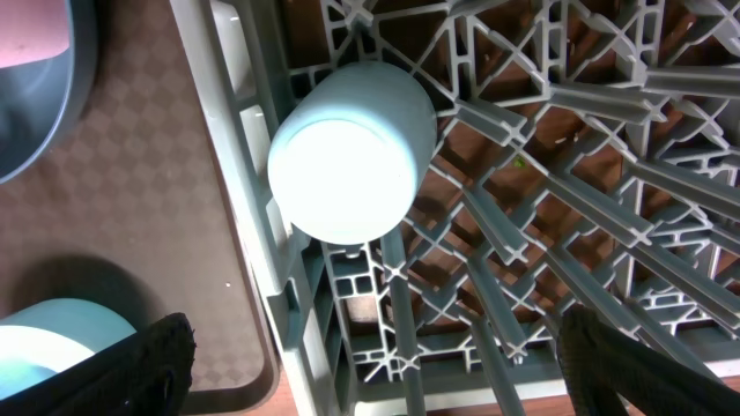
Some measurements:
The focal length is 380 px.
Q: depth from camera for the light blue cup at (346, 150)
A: 13.2 centimetres
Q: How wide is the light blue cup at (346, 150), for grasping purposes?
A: 5.3 centimetres
